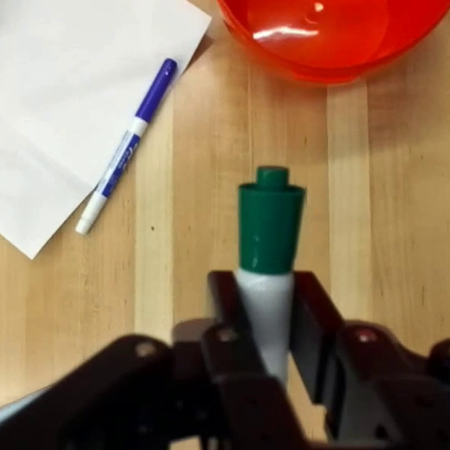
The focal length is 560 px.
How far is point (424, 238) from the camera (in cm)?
37.2
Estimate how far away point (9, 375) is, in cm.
40.0
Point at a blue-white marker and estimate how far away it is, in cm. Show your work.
Location: (169, 68)
Endpoints: (80, 233), (174, 60)
Span in the image = √((174 - 80)² + (233 - 60)²) = 197 px
Real span ≈ 13.7 cm
Distance = focal length × real span / span in the image = 560 × 13.7 / 197 = 38.9 cm
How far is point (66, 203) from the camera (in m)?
0.399
